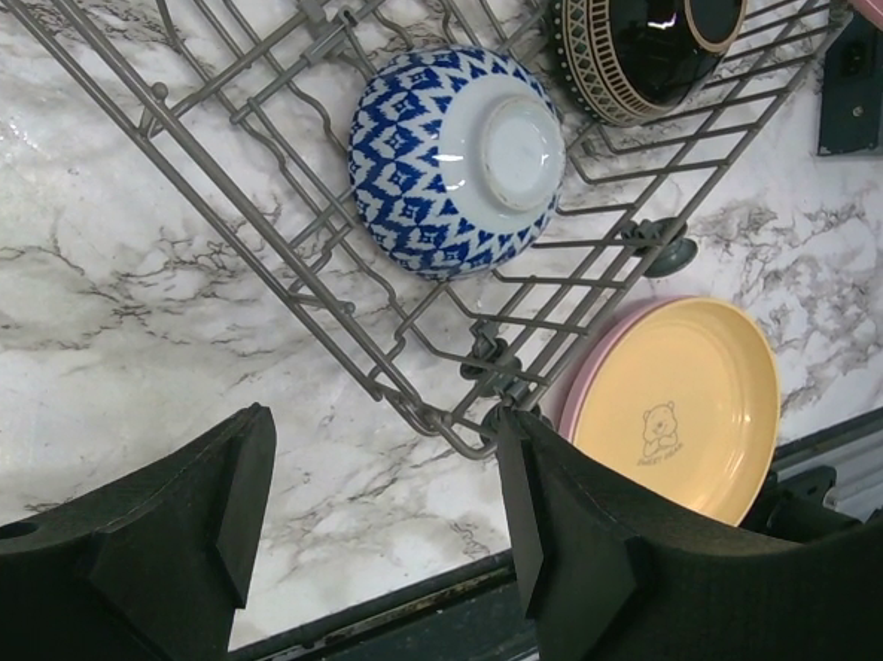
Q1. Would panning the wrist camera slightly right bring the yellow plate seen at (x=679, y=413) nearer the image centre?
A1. yes

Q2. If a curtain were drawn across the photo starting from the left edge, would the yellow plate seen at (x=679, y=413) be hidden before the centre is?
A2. no

